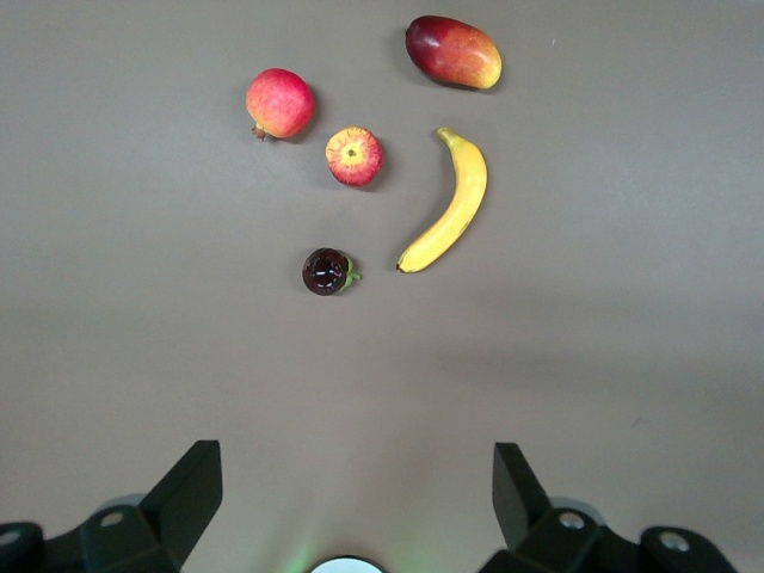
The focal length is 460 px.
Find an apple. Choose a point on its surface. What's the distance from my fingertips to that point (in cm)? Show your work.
Where the fingertips would meet: at (356, 466), depth ≈ 16.4 cm
Apple: at (356, 158), depth ≈ 54.7 cm
Ahead = object depth - fingertip depth = 54.7 - 16.4 = 38.3 cm
Right of the fingertips ≈ -2.5 cm
Down from the fingertips ≈ -22.0 cm
Straight-line distance = √(ahead² + right² + down²) = √(38.3² + (-2.5)² + (-22.0)²) = 44.2 cm
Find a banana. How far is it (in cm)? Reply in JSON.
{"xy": [464, 201], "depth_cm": 57.7}
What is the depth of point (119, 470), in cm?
69.4
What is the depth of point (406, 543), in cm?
69.8
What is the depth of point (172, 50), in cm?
59.2
